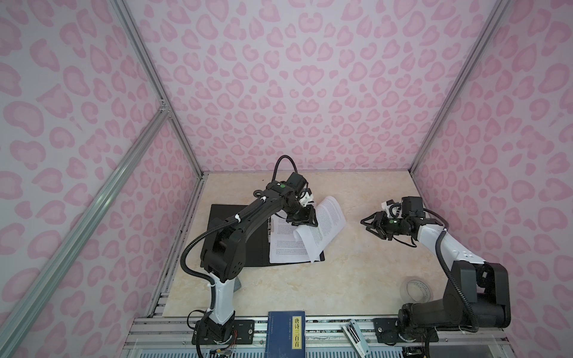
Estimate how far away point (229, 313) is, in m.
0.641
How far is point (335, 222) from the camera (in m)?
0.954
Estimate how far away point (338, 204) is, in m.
0.998
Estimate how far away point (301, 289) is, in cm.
84.1
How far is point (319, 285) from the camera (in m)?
0.852
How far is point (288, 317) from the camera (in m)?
0.766
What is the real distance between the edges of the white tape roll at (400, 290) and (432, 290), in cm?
11.6
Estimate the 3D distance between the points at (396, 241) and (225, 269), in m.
0.561
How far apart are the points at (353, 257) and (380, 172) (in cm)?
54.2
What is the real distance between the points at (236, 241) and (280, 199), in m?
0.186
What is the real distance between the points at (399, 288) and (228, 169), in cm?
98.9
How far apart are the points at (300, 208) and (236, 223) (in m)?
0.291
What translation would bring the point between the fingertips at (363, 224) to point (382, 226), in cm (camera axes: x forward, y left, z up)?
-10.0, -3.5, 0.8
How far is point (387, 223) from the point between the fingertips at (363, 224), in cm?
11.3
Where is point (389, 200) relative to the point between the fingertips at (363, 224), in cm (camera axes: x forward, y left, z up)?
-2.1, -9.4, 9.5
